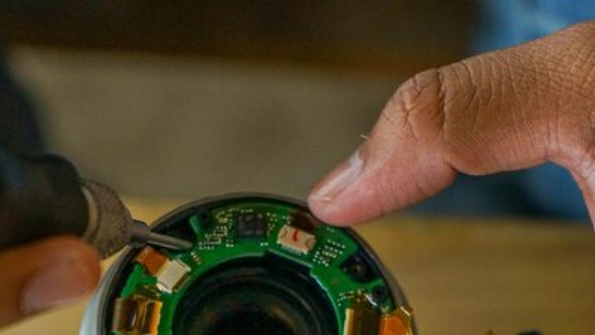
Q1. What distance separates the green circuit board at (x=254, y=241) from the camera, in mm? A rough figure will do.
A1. 337 millimeters

